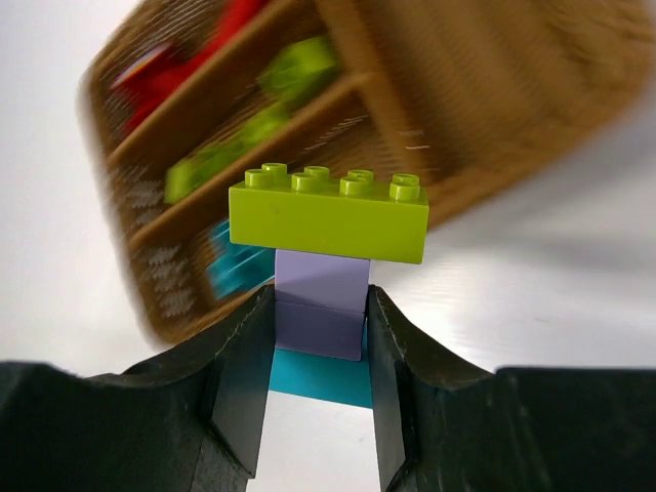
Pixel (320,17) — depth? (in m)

0.287

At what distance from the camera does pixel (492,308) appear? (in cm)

26.7

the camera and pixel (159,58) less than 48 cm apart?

Yes.

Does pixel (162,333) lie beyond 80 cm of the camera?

No.

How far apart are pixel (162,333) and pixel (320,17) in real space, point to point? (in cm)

27.9

